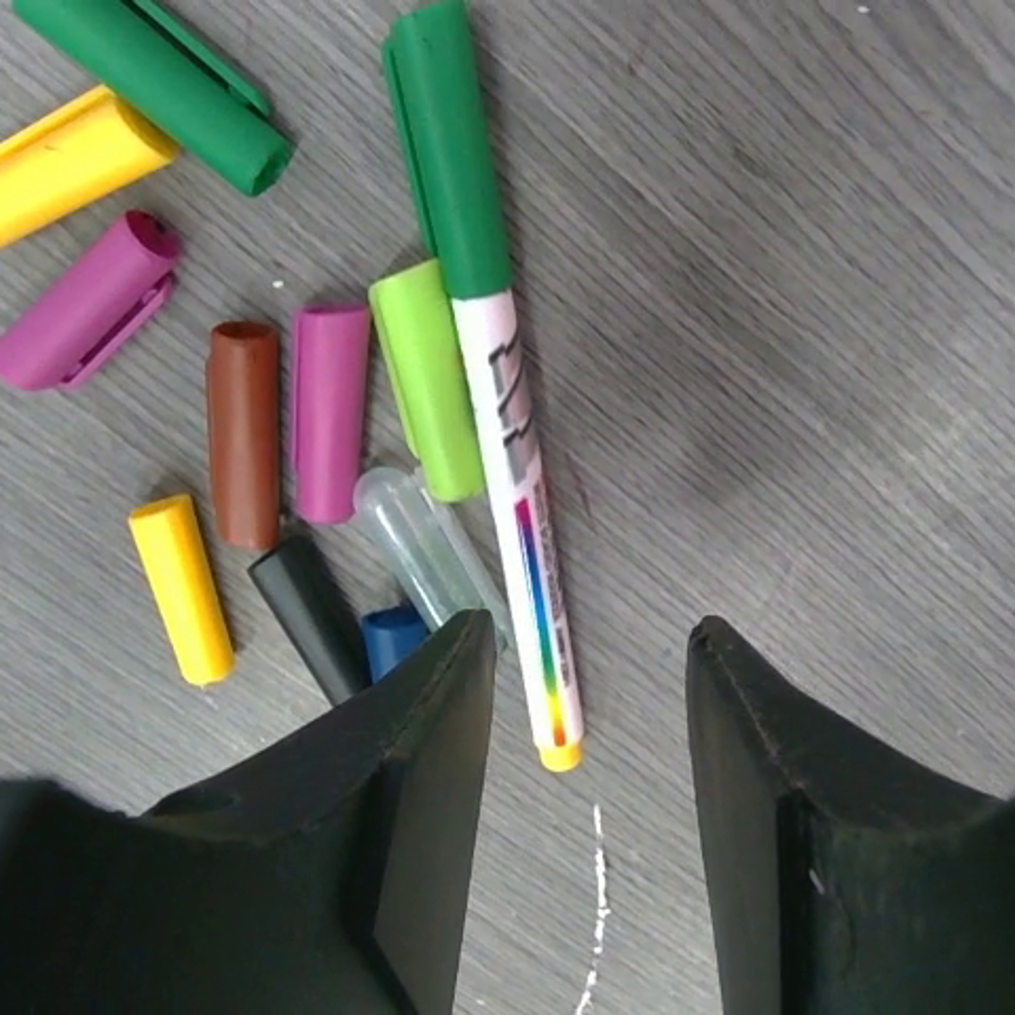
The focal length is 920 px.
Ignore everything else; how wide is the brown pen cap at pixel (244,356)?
Around 0.012 metres.

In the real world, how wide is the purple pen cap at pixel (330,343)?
Around 0.012 metres.

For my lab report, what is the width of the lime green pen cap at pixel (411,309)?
Around 0.012 metres.

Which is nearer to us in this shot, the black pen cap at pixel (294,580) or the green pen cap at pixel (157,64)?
The green pen cap.

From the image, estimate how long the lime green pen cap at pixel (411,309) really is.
Around 0.040 metres.

